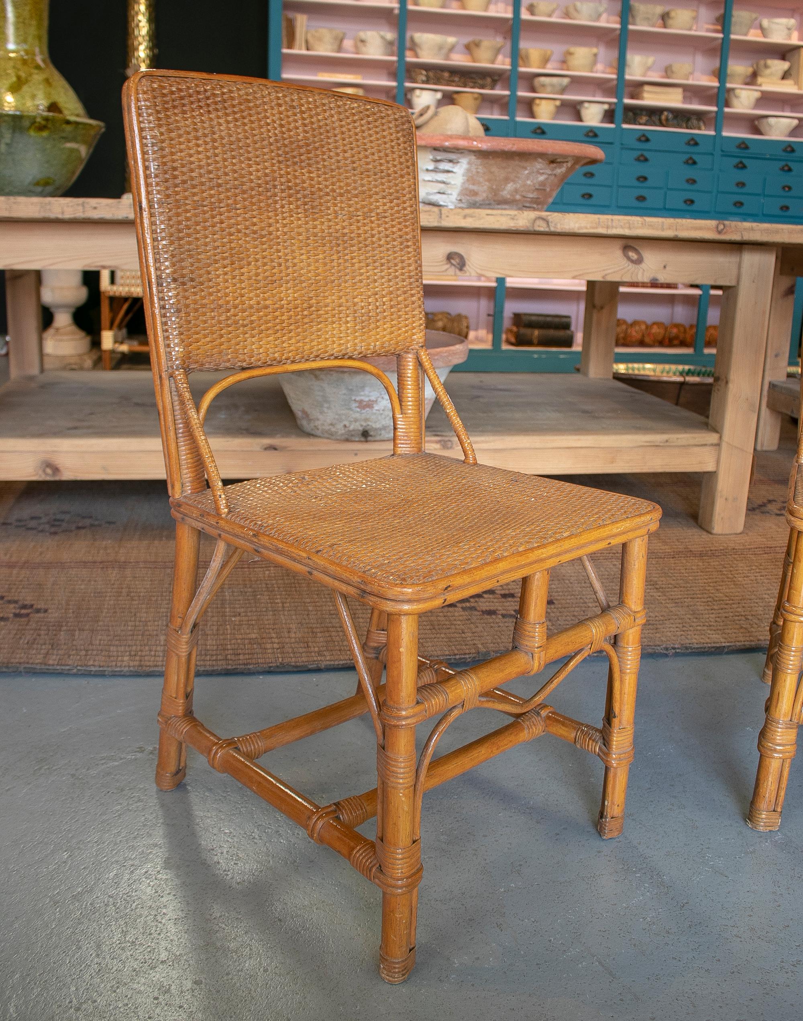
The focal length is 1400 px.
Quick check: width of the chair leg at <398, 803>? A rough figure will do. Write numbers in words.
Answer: four centimetres
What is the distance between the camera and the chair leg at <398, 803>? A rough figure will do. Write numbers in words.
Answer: one hundred sixty-three centimetres
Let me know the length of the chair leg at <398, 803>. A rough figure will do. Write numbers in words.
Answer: forty-three centimetres
